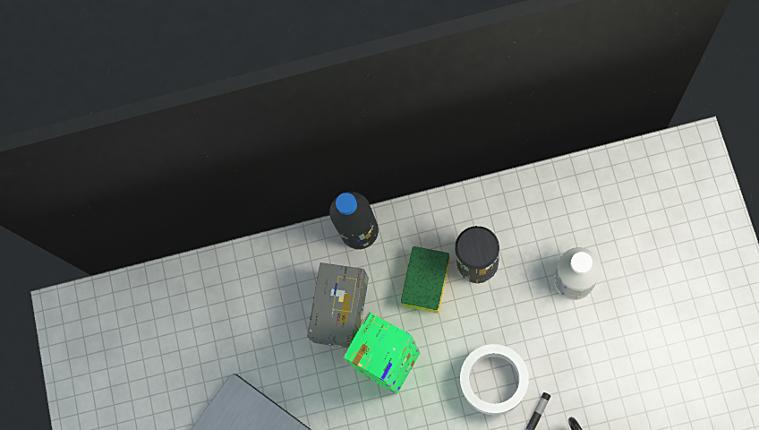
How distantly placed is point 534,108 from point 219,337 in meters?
0.64

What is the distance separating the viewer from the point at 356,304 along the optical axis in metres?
1.69

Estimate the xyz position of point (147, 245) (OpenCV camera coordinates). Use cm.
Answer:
(-44.0, 5.8, 209.5)

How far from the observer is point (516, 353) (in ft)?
5.49

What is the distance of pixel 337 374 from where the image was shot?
1739 mm

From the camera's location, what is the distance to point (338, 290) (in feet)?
5.56

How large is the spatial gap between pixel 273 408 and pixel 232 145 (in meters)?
0.41

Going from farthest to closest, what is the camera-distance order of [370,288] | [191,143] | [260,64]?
[260,64] > [370,288] > [191,143]

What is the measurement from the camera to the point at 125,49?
2664 mm

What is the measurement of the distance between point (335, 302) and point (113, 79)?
120.4 centimetres

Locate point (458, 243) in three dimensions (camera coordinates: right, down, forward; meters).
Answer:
(0.118, 0.042, 1.647)

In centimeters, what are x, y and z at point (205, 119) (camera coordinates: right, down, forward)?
(-24.6, -13.5, 156.7)

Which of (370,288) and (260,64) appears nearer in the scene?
(370,288)

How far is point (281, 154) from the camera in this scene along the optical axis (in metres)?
1.78

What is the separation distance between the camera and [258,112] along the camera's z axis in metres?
1.59

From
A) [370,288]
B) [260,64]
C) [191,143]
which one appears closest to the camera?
[191,143]

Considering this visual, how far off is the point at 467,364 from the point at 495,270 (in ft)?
0.50

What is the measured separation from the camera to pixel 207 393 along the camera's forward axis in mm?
1751

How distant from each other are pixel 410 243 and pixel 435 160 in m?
0.28

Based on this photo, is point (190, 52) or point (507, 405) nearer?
point (507, 405)

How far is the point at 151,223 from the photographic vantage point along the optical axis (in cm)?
196.9

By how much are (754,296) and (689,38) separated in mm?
410
